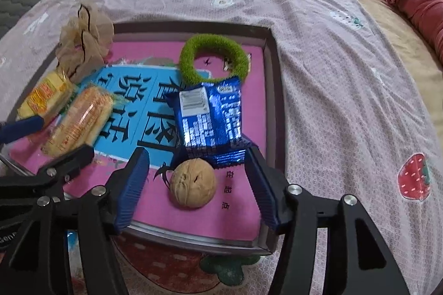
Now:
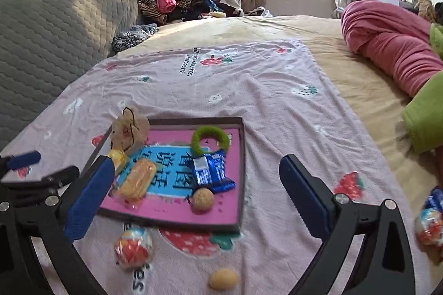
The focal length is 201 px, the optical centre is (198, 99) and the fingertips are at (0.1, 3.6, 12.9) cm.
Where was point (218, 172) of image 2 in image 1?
[229, 123]
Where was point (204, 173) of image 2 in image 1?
[200, 124]
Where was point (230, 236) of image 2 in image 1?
[242, 260]
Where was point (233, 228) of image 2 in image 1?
[250, 252]
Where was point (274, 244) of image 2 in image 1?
[318, 280]
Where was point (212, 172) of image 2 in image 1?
[216, 122]
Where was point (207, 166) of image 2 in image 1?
[207, 109]
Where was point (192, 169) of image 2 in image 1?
[175, 112]
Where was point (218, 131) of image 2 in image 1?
[229, 44]
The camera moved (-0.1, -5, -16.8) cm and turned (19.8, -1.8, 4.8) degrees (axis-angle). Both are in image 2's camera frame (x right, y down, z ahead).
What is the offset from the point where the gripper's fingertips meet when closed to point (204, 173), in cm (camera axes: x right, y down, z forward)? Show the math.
Match in image 1: (200, 124)
Lens distortion: too large to triangulate
Estimated depth: about 30.4 cm
Right of the camera: about 1.0 cm
Down from the camera: about 11.9 cm
From the fingertips = (right, down, depth) - fingertips = (1.0, 11.9, 30.4) - (0.1, 3.6, 12.9) = (0.9, 8.3, 17.5) cm
Between the fingers? no
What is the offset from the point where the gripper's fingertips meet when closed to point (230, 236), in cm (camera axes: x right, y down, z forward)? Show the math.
Match in image 1: (242, 260)
Lens distortion: noticeable, but triangulation still works here
With the camera's turn undone = (242, 260) rotated by (-19.8, 1.8, -4.8) degrees = (296, 422)
Shift in y = 422 - 236 = 186 px
Pixels from centre = 422 - 99 = 323 px
Depth = (focal length * move down - pixels from centre * move ahead) / shift = (201 * (-5) - 323 * (-16.8)) / 186 = (-1005 - (-5426.4)) / 186 = 4421.4 / 186 = 23.8 cm
Right of the camera: about 4.7 cm
Down from the camera: about 19.8 cm
From the fingertips = (right, down, depth) - fingertips = (4.7, 19.8, 23.8) - (0.1, 3.6, 12.9) = (4.6, 16.2, 10.9) cm
Between the fingers? no
